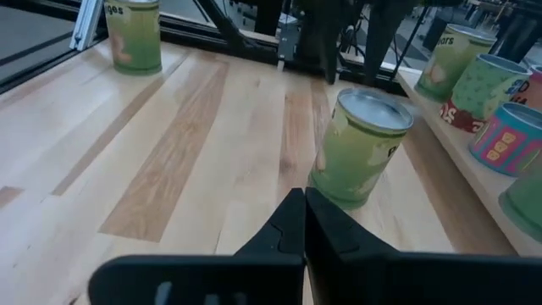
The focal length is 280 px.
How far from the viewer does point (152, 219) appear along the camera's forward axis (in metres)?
0.226

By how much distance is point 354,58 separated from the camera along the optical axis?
0.584 meters

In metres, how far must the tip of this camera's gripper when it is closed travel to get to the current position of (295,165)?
0.207

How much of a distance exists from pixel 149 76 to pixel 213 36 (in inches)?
7.20

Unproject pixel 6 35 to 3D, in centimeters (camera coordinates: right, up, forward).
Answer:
(-40.3, 18.0, 41.3)

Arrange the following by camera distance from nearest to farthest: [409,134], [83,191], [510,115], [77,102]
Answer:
[83,191] → [510,115] → [77,102] → [409,134]

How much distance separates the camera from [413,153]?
0.384m

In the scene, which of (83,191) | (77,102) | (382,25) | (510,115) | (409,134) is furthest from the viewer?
(409,134)

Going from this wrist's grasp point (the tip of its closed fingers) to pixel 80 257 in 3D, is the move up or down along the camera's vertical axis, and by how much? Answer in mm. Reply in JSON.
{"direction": "down", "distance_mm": 54}

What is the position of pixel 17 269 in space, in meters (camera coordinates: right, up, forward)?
(-0.167, -0.075, 0.178)

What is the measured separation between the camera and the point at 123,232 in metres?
0.212

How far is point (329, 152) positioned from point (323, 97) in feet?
0.784

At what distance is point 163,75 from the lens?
0.420 metres

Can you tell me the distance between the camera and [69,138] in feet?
0.914

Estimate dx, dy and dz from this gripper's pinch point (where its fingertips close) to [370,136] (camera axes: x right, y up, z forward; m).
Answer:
(0.068, 0.033, 0.114)

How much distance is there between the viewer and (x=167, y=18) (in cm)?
56.1

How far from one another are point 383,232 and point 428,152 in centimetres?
19.5

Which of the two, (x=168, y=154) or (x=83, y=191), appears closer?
(x=83, y=191)

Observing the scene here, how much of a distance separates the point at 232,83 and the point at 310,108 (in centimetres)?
13.2

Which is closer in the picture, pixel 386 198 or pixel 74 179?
pixel 74 179

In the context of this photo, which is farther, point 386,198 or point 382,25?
point 386,198

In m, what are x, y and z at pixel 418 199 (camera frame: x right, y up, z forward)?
(0.164, -0.051, 0.310)

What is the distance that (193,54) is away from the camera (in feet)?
1.655

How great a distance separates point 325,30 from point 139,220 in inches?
8.29

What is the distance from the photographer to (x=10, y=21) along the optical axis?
0.453 meters

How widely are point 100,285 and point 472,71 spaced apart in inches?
16.70

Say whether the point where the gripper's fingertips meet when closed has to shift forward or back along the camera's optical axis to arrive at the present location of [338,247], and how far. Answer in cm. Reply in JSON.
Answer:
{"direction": "back", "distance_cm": 4.7}
